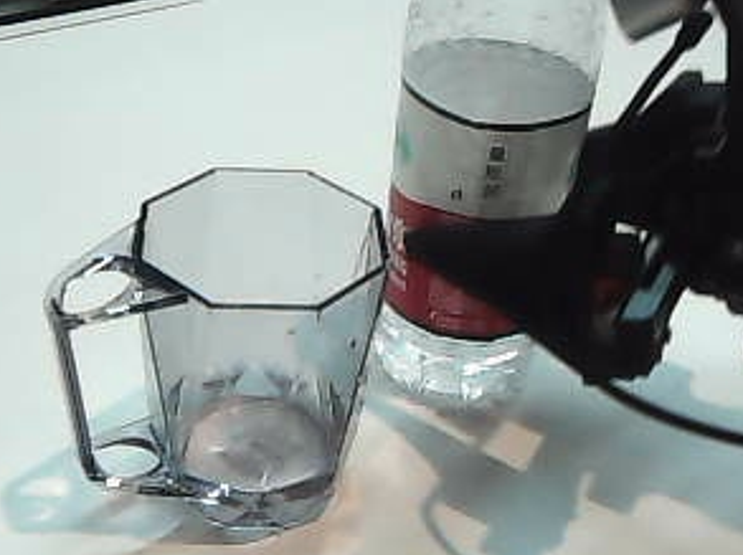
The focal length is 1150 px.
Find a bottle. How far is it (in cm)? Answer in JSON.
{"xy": [505, 13], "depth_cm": 35.5}
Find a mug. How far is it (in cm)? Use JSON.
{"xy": [252, 267], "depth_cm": 38.4}
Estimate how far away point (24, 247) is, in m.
0.52
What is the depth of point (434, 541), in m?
0.39
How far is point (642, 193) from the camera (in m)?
0.36
